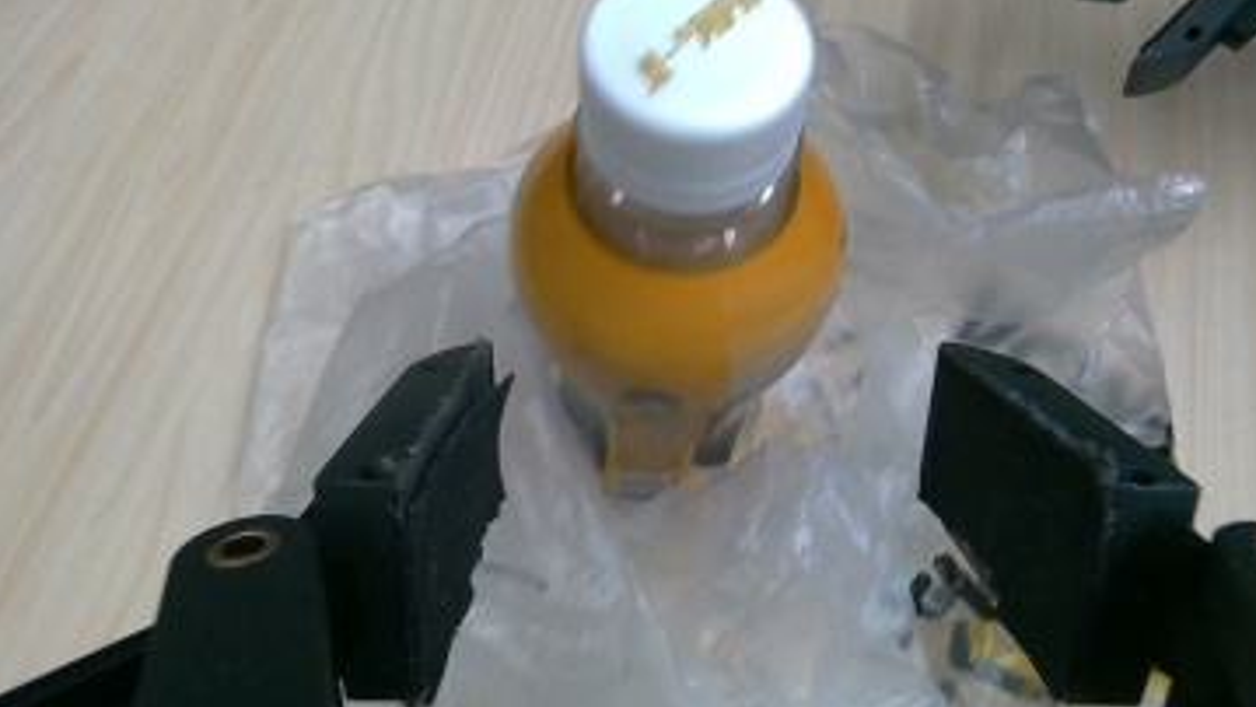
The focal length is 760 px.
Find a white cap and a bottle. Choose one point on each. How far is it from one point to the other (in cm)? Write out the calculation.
White cap: at (694, 36), depth ~ 9.3 cm
Bottle: at (676, 236), depth ~ 10.6 cm
Difference in the image plane ~ 2.2 cm
Depth difference = 10.6 - 9.3 = 1.3 cm
Distance = sqrt(difference in the image plane**2 + depth difference**2) = sqrt(2.2**2 + 1.3**2) = 2.6 cm
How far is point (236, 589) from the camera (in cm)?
6.1
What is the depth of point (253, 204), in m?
0.28
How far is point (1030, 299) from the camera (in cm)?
23.3
